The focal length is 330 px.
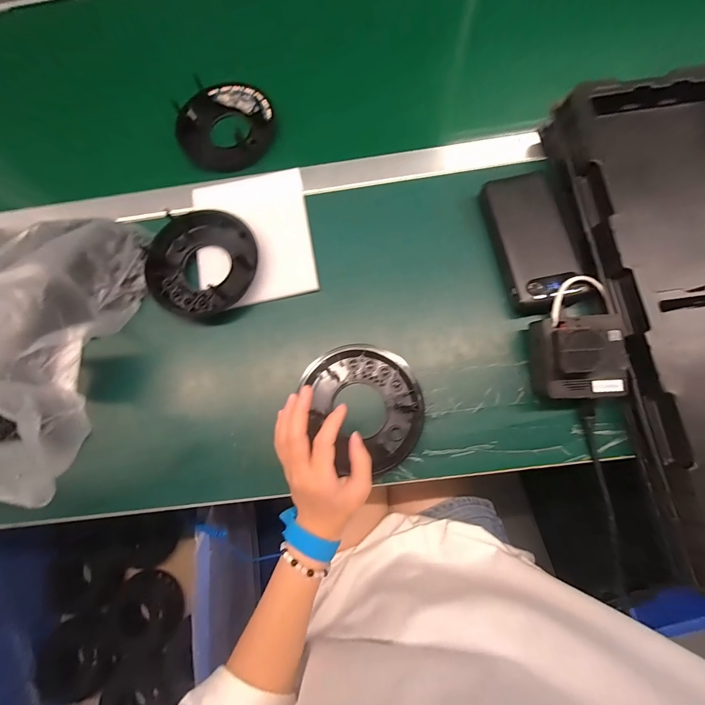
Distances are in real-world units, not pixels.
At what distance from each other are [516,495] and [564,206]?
0.60 m

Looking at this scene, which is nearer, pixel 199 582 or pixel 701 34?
pixel 199 582

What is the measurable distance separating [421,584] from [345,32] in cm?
84.5

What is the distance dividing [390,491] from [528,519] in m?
0.41

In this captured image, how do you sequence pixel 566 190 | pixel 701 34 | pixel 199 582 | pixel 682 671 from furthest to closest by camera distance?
pixel 701 34, pixel 199 582, pixel 566 190, pixel 682 671

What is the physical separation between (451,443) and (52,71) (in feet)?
4.89

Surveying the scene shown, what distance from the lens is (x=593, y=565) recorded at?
2.021 ft

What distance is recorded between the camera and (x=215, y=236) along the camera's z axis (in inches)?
15.37

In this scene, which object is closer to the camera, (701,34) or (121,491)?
(121,491)

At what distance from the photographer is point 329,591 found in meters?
0.39

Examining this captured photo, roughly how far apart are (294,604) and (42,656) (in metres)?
0.60

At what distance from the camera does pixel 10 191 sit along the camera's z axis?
35.99 inches

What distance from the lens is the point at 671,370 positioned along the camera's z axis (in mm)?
287

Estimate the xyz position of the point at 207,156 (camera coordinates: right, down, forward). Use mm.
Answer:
(-193, -261, 437)

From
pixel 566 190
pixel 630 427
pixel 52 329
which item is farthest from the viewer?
pixel 566 190

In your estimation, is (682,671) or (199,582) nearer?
(682,671)

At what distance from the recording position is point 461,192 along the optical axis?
1.296ft

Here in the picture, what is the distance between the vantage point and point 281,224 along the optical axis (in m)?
0.40

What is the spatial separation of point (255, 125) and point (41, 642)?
893 millimetres

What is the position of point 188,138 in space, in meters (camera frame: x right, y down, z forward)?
(-0.214, -0.279, 0.429)

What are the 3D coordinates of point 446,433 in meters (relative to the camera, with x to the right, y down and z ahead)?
(0.096, 0.083, 0.335)

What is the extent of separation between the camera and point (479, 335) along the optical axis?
35.2 centimetres

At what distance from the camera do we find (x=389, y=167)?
0.41 m
